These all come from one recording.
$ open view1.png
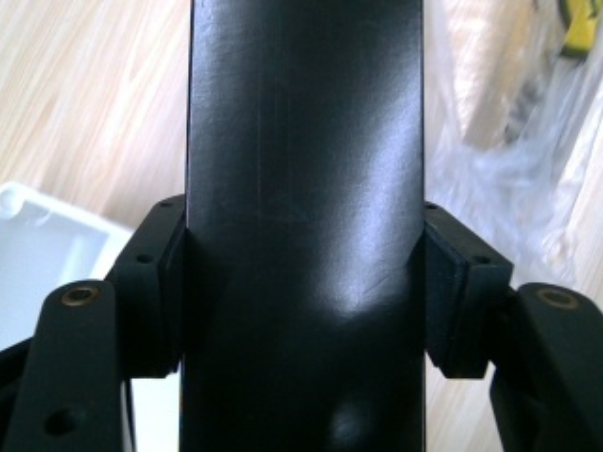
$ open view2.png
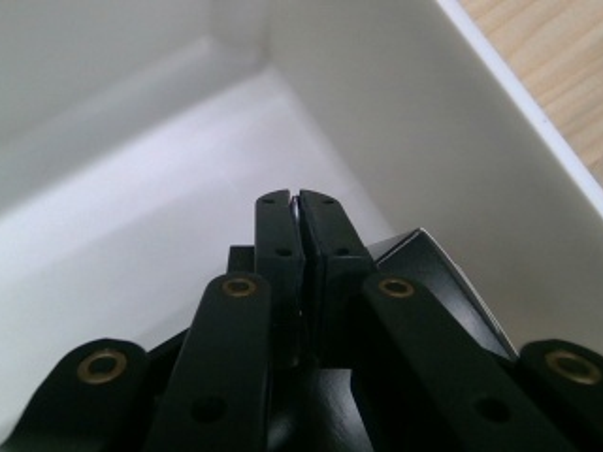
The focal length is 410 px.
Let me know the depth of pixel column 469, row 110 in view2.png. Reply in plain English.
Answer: Somewhere near 10.0 centimetres.
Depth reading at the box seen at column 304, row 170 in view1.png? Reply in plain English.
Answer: 9.1 centimetres or so.
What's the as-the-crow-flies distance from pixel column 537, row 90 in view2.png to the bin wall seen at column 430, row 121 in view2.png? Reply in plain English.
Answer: My estimate is 10.8 centimetres.
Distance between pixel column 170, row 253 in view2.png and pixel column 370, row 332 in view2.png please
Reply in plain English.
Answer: Straight line: 9.7 centimetres.
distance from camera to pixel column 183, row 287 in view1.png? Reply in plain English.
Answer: Close to 8.8 centimetres.
